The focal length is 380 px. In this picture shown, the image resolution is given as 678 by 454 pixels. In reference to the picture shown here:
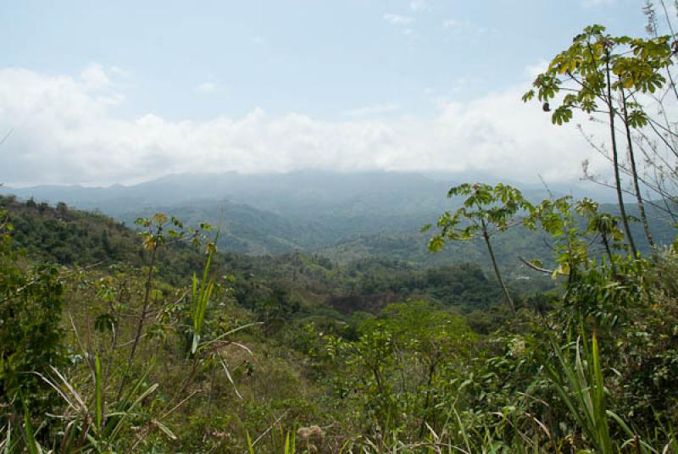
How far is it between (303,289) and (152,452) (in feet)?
224

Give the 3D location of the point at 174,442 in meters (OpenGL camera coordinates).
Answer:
(-2.25, -2.94, -5.14)

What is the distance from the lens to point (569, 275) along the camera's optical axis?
2664mm

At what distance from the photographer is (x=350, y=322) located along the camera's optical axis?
3356 centimetres

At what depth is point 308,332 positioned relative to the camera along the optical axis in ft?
14.6

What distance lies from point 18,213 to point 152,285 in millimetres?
44824

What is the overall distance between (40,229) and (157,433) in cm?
3979

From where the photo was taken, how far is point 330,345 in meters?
3.88

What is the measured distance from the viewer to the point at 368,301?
64.3 m

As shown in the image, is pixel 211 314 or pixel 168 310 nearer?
pixel 168 310

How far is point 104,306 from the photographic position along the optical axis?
3697 millimetres

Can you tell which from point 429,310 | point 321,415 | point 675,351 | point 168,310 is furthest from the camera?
point 321,415

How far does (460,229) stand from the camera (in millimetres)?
3369

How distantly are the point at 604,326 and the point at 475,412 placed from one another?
0.98 meters

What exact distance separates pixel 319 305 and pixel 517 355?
5571cm

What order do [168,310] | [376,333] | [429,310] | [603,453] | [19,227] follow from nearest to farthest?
[603,453] < [168,310] < [376,333] < [429,310] < [19,227]

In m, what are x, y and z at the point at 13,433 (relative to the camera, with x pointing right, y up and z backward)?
(-1.51, -0.96, -1.75)

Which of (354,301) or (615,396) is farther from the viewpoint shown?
(354,301)

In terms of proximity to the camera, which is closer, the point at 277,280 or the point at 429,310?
the point at 429,310

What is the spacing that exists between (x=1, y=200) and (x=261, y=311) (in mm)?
30556

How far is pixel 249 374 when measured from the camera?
11.1ft

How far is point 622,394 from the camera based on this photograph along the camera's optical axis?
2244mm

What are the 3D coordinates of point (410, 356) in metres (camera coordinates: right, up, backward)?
(0.84, -1.52, -4.45)
